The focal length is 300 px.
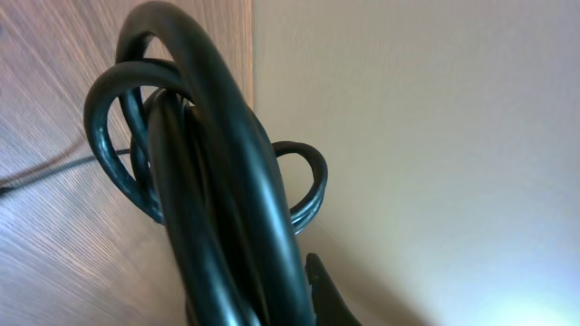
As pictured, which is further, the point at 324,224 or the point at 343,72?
the point at 324,224

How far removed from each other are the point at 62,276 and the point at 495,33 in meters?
0.558

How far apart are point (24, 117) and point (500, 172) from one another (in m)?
0.531

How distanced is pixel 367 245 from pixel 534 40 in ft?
1.766

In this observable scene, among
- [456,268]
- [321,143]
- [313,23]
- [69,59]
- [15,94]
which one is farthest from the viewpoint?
[456,268]

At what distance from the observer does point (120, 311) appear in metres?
0.505

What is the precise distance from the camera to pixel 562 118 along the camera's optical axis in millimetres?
315

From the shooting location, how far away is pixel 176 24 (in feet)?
0.203

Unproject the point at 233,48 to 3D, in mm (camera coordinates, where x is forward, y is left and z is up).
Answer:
(435, 85, 171)

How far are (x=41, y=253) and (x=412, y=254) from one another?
2.084ft

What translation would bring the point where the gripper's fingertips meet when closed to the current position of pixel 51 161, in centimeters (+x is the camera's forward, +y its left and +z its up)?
(17.9, 22.5, 3.6)

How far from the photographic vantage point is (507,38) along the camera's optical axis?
29.4cm

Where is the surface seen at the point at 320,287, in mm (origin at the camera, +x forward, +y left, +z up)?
(69, -7, -29)

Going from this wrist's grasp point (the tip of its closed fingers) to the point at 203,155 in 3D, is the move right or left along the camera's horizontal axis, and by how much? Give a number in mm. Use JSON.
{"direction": "left", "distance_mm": 18}

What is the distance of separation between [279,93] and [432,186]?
30.2cm

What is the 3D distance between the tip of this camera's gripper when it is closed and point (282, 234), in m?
0.044

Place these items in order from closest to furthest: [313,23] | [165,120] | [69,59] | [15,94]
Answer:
1. [165,120]
2. [15,94]
3. [69,59]
4. [313,23]

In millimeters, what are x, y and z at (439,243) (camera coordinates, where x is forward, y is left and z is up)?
(565, -289, -154)

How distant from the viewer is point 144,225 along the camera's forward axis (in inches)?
17.55

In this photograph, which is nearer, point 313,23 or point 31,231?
point 31,231

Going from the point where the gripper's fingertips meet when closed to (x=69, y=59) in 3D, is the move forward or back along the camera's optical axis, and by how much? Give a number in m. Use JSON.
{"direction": "forward", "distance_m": 0.151}

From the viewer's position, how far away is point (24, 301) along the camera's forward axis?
0.321m

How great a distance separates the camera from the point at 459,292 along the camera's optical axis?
25.30 inches

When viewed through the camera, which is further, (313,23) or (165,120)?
(313,23)

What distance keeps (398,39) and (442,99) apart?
0.095 metres

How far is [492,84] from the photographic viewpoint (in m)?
0.329

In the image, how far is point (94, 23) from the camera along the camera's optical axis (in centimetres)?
25.1
